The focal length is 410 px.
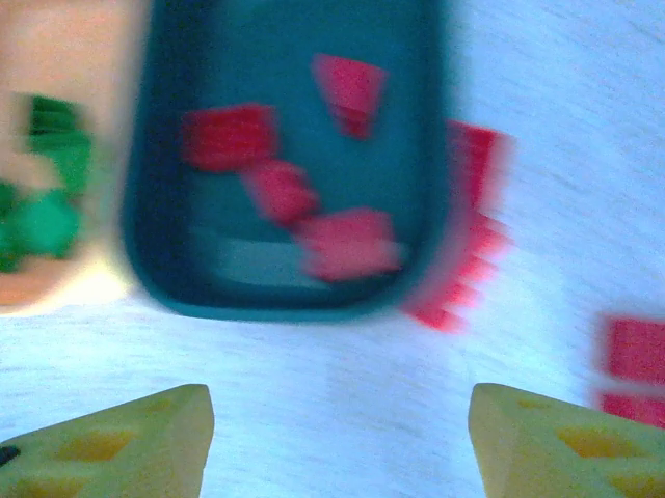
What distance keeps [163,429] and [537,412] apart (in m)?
0.067

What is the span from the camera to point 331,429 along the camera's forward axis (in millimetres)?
227

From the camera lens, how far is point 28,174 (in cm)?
27.6

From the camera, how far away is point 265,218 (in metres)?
0.251

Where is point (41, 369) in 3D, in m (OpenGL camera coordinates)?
(-0.189, -0.075, -0.259)

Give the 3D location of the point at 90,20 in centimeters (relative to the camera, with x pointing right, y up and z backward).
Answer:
(-17.6, 16.9, -29.2)

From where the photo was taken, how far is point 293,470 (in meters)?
0.226

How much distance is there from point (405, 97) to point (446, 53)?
6.4cm

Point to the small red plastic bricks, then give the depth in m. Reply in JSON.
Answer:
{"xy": [230, 135], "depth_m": 0.246}

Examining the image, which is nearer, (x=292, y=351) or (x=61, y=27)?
(x=292, y=351)

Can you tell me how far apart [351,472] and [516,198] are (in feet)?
0.593

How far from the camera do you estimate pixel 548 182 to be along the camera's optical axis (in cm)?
23.4

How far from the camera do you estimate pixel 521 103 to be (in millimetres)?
245

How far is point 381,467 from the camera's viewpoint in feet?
0.721

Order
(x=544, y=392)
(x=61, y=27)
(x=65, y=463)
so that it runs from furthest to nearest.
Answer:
(x=61, y=27) → (x=544, y=392) → (x=65, y=463)

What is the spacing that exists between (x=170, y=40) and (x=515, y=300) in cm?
24.9

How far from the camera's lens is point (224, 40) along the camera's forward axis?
10.91 inches

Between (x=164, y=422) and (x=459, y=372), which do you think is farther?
(x=459, y=372)
